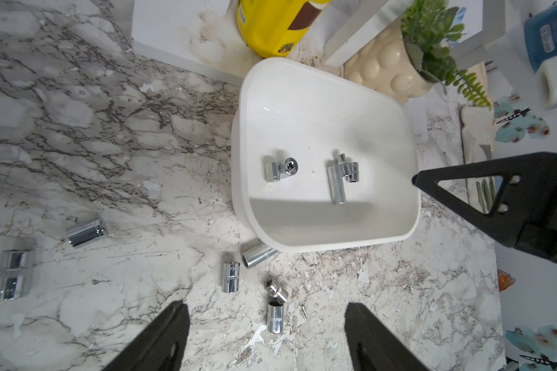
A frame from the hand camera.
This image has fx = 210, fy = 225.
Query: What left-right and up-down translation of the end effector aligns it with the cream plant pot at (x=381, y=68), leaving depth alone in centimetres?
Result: 13.9 centimetres to the right, then 9.7 centimetres up
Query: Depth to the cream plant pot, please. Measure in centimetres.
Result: 25.5 centimetres
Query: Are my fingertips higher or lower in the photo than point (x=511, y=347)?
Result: higher
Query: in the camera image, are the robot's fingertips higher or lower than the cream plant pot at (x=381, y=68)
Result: lower
